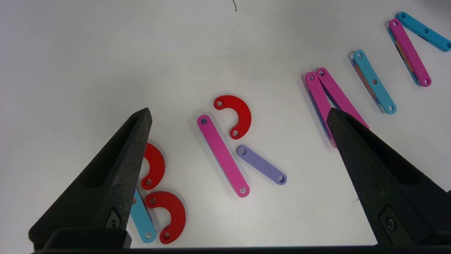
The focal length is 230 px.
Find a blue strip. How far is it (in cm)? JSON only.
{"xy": [360, 59], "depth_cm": 37.4}
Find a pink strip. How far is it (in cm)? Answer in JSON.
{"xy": [230, 169], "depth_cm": 32.5}
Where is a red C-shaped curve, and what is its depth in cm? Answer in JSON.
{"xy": [226, 101], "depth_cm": 34.5}
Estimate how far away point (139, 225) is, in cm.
30.1
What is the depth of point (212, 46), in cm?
35.6
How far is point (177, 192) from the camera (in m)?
0.324
